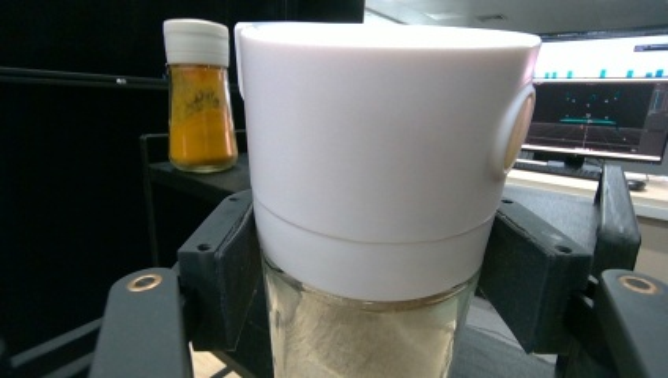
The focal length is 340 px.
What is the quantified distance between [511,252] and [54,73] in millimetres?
1118

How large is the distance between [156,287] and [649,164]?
1961 millimetres

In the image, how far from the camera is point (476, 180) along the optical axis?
63 millimetres

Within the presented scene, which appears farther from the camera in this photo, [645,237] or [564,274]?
[645,237]

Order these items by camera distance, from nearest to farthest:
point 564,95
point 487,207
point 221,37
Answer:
point 487,207, point 221,37, point 564,95

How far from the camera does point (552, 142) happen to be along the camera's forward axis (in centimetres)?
144.3

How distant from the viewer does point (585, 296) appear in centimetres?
7.1

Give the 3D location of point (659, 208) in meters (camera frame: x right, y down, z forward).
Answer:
(0.946, 0.057, 0.989)

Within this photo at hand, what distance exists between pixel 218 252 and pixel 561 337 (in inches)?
3.04

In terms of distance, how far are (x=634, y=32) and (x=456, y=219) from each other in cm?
399.2

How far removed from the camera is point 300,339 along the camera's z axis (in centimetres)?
8.0

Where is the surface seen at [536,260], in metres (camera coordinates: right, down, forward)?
(0.044, 0.016, 0.074)

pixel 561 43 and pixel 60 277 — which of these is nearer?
pixel 60 277

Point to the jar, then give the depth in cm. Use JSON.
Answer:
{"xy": [378, 197], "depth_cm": 5.9}

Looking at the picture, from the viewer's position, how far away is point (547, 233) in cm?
7.8

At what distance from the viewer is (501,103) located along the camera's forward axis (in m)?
0.057

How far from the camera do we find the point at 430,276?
0.069 m

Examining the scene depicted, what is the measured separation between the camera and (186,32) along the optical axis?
0.833 feet
